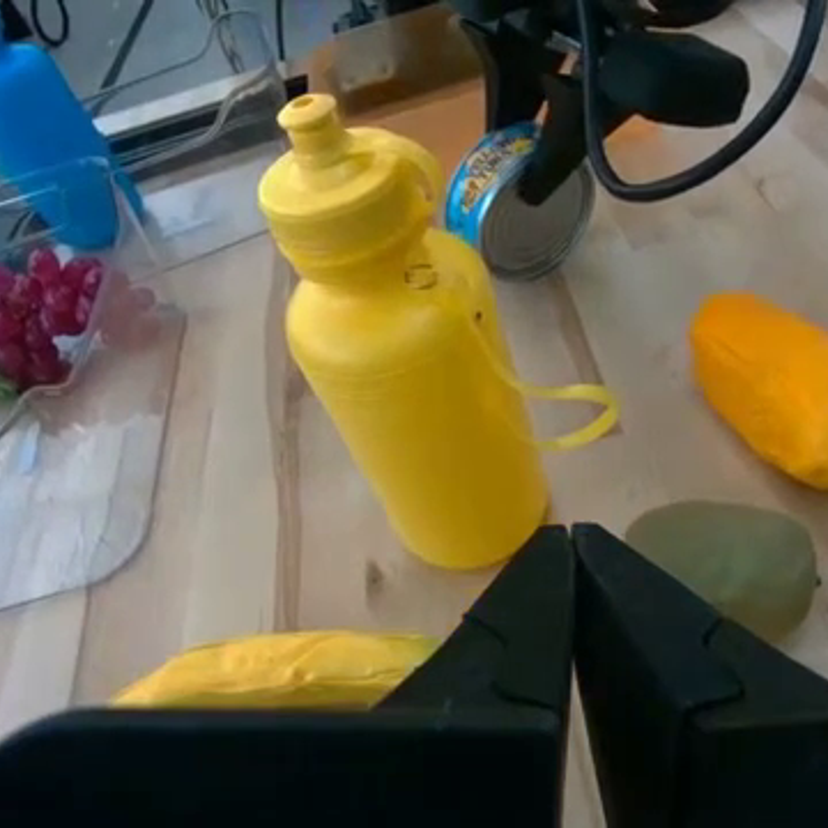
For alignment with the green fruit @ x=730, y=548, the direction of travel is right.
With respect to the fingers, the yellow bottle is located on the left.
